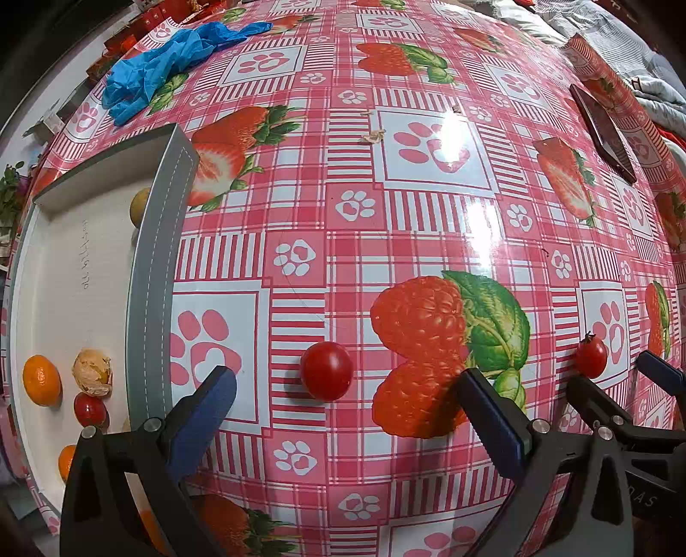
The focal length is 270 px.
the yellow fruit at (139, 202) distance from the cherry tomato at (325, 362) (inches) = 5
